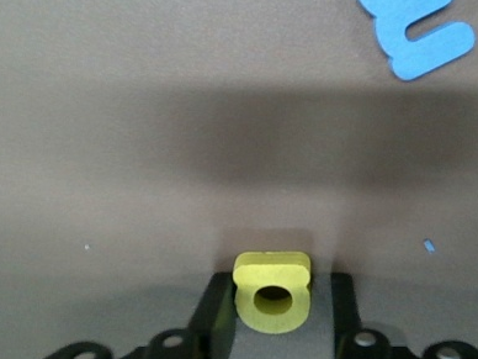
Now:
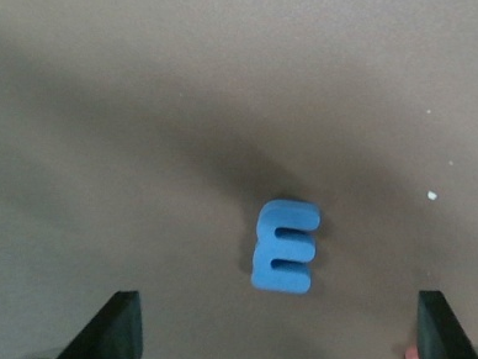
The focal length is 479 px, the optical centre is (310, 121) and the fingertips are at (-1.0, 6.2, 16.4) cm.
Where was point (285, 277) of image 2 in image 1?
[435, 41]
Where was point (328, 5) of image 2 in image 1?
out of view
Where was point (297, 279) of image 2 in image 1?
[452, 33]
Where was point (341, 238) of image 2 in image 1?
out of view
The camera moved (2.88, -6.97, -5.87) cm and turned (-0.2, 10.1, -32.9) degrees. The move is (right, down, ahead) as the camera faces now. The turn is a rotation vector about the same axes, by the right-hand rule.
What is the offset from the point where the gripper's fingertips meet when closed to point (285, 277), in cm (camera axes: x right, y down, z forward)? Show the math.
Match in image 1: (435, 41)
Lens distortion: small
With the camera's turn undone = (435, 41) rotated by (0.2, -10.1, 32.9) degrees = (375, 97)
Disparity in y = 97 − 277 = -180 px
Pixels from centre = 97 − 121 = -24 px
Depth = (focal length × move down − pixels from centre × move ahead) ÷ disparity = (479 × (-6.97) − (-24) × (-5.87)) ÷ (-180) = (-3338.63 − 140.88) ÷ (-180) = -3479.51 ÷ (-180) = 19.3 cm
Right of the camera = (x − centre x) × depth ÷ focal length = (285 − 310) × 19.3 ÷ 479 = -1.0 cm
Down from the camera = (y − centre y) × depth ÷ focal length = (277 − 121) × 19.3 ÷ 479 = 6.3 cm
From the fingertips = (right, down, depth) − fingertips = (-1.0, 6.3, 19.3) − (-1.0, 6.2, 16.4) = (0.0, 0.1, 2.9) cm
Would closing now pinch that exact spot? no
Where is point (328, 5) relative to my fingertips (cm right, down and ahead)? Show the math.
Match in image 1: out of view, so can't triangulate
Depth ≈ 17.5 cm
Right of the camera = (x − centre x) × depth ÷ focal length = (328 − 310) × 17.5 ÷ 479 = 0.7 cm
Down from the camera = (y − centre y) × depth ÷ focal length = (5 − 121) × 17.5 ÷ 479 = -4.2 cm
From the fingertips = (right, down, depth) − fingertips = (0.7, -4.2, 17.5) − (-1.0, 6.2, 16.4) = (1.7, -10.4, 1.1) cm
Would closing now pinch that exact spot? no
